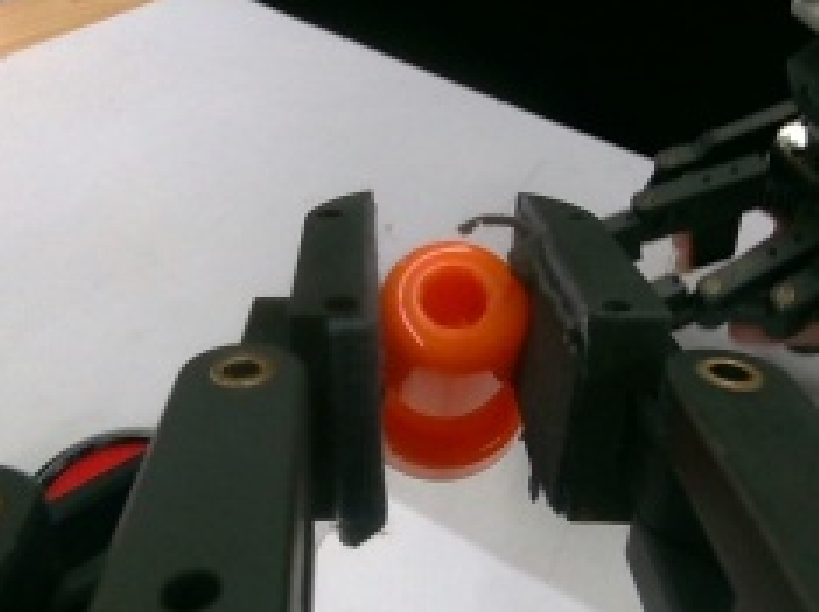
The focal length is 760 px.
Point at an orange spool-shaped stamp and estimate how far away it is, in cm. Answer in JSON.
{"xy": [456, 306], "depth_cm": 10.0}
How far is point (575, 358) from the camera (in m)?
0.080
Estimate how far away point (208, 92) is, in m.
0.452
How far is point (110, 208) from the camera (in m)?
0.354
